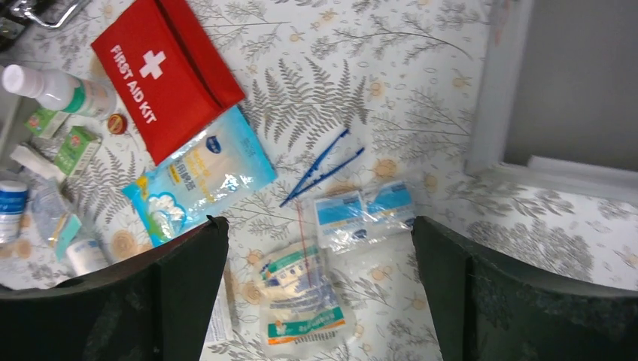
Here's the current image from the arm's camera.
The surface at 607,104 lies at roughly 0.275 m from the camera.
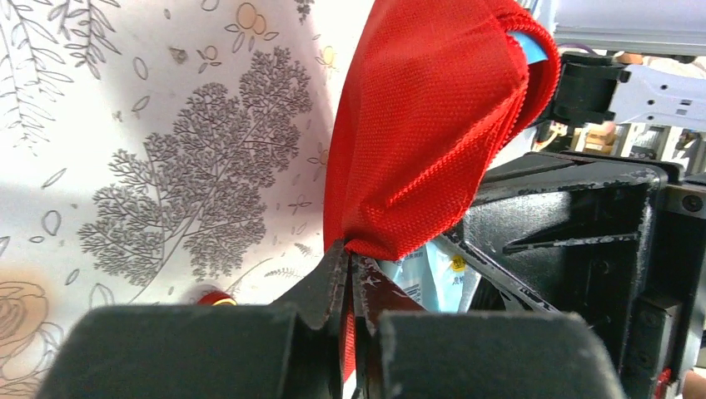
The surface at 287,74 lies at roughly 0.183 m from the camera.
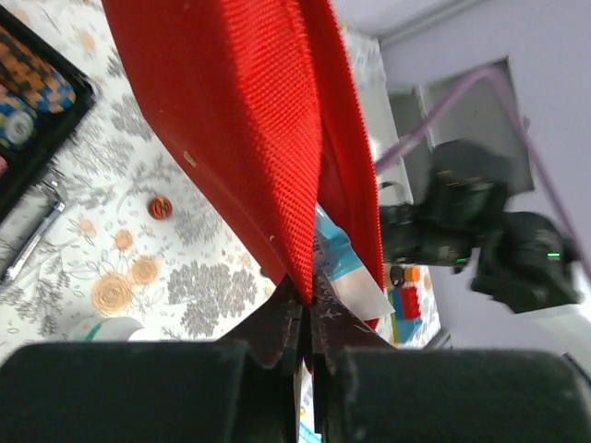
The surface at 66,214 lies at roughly 0.379 m from the camera.
